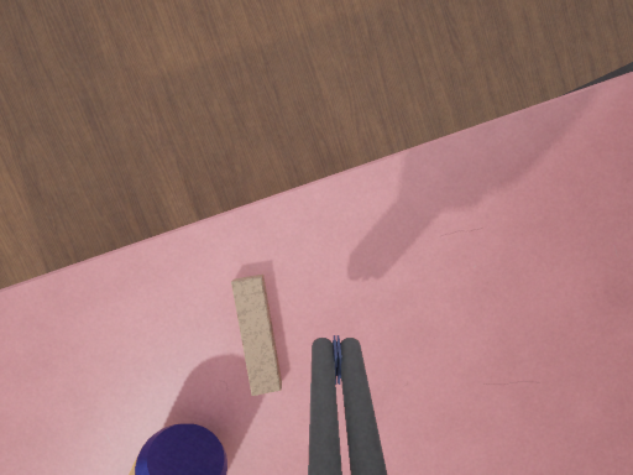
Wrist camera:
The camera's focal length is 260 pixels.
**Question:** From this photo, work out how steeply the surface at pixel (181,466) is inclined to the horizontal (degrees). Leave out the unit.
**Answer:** 90

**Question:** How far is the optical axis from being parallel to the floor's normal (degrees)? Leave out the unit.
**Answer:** 6

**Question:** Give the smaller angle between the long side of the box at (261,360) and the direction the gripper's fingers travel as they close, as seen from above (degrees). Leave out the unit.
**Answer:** 81

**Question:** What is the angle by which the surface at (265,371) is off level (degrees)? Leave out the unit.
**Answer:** 0

